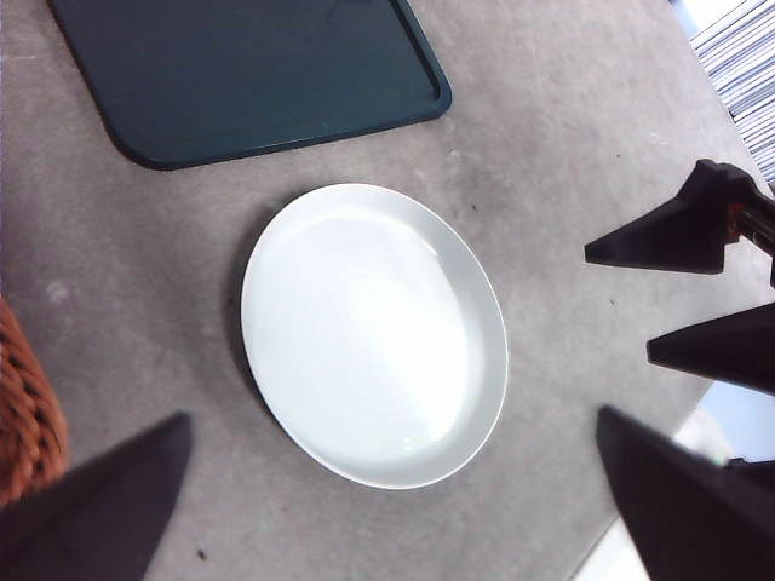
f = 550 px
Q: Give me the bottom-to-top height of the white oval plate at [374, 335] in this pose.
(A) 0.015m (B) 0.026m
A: A
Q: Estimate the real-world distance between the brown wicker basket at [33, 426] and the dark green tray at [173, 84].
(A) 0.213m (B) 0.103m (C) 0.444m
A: A
